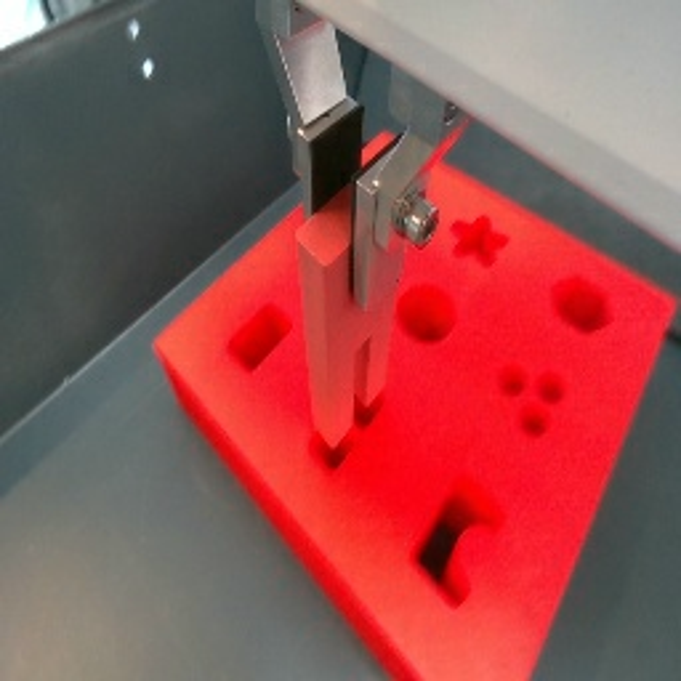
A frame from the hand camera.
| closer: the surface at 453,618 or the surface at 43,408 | The surface at 453,618 |
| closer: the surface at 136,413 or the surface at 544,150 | The surface at 544,150 |
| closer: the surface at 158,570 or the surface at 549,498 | The surface at 549,498 |
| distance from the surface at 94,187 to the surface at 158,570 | 19.4 cm |
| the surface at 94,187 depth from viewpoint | 28.2 cm |
